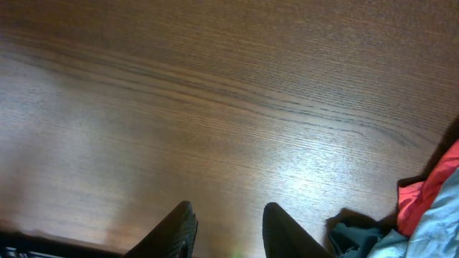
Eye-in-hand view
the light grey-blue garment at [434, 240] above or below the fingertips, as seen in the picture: below
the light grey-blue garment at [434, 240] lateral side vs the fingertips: right
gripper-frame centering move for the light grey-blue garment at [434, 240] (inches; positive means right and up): [9.3, -6.1]
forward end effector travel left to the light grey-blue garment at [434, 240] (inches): 4.6
